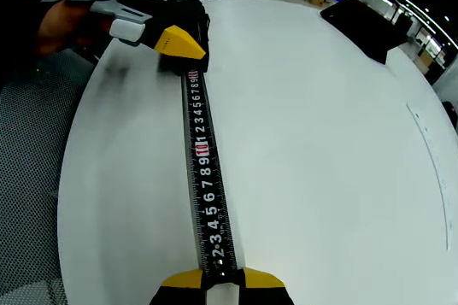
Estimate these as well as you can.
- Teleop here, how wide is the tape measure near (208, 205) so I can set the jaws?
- 0.9 in
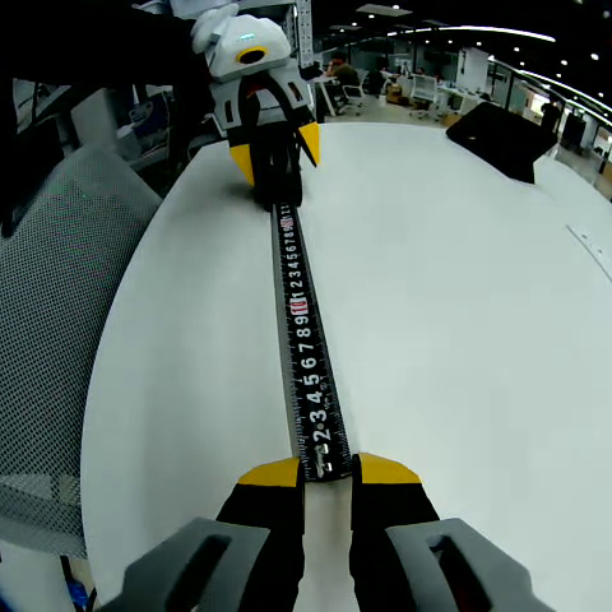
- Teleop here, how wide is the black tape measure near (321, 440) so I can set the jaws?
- 1.0 in
